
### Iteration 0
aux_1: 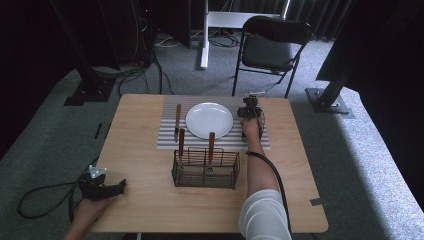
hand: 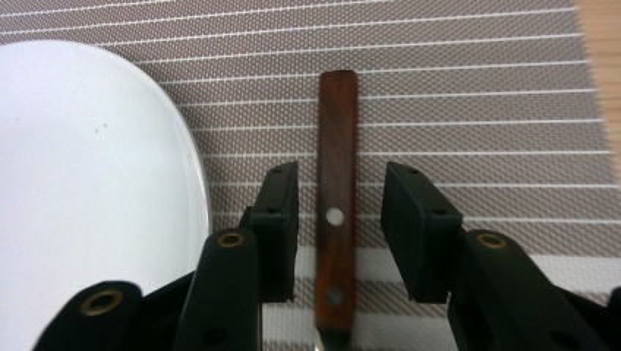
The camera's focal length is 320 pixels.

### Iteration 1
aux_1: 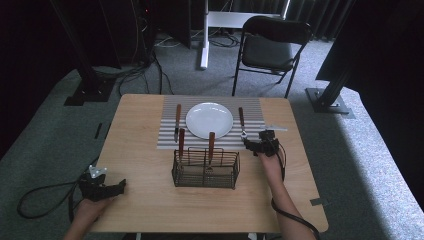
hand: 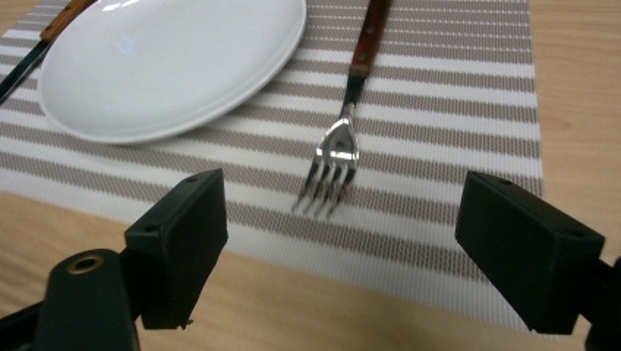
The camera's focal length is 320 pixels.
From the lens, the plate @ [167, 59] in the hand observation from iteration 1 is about 24.1 centimeters away.
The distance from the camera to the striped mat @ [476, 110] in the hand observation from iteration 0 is 12.8 centimeters.
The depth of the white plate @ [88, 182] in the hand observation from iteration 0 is 14.1 centimeters.
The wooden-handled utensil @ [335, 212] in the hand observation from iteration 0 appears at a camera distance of 11.7 centimeters.
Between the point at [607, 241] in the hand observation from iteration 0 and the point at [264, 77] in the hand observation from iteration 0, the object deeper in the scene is the point at [264, 77] in the hand observation from iteration 0.
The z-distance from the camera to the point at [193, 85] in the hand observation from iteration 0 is 15.2 centimeters.
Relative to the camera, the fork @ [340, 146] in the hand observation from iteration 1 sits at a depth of 17.9 centimeters.
